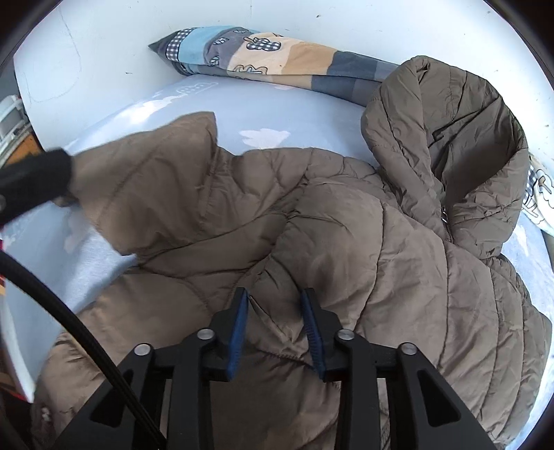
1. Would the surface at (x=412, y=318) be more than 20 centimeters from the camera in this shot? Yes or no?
No.
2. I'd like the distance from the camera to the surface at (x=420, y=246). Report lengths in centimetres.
Approximately 13.4 centimeters.
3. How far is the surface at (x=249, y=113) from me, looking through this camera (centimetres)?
Approximately 36.2 centimeters.
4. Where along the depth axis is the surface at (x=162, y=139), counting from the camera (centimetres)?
Approximately 15.3 centimeters.
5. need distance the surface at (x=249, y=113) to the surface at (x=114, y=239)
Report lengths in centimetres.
Approximately 34.9 centimeters.
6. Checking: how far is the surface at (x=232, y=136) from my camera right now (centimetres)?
Approximately 30.8 centimeters.
